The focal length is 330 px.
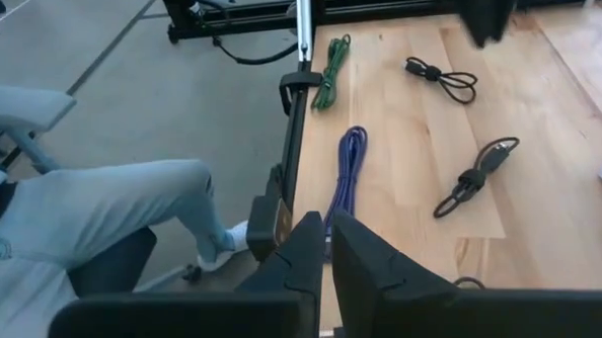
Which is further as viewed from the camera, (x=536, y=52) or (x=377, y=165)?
(x=536, y=52)

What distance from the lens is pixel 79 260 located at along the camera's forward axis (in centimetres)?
64.1

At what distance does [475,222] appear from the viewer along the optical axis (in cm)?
30.5

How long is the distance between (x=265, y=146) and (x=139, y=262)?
0.897 metres

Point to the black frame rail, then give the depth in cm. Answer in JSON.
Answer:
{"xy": [297, 115], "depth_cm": 43.8}

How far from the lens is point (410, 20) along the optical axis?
0.549m

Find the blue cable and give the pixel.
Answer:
(349, 176)

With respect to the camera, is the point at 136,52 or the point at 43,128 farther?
the point at 136,52

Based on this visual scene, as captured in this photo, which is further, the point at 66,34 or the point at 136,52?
the point at 66,34

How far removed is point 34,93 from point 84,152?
1308mm

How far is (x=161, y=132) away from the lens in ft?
5.732

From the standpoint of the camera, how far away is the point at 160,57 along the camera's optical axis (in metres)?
2.292

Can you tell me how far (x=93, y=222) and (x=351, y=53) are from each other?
588mm

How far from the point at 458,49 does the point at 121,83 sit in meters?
2.224

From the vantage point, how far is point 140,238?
0.749 meters

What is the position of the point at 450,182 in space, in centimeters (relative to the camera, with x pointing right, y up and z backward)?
(15.2, -1.4, -33.5)

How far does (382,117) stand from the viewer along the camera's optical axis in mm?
410

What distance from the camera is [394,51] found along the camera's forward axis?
49.8 centimetres

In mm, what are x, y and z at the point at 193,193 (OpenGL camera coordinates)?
(-269, -62, -815)
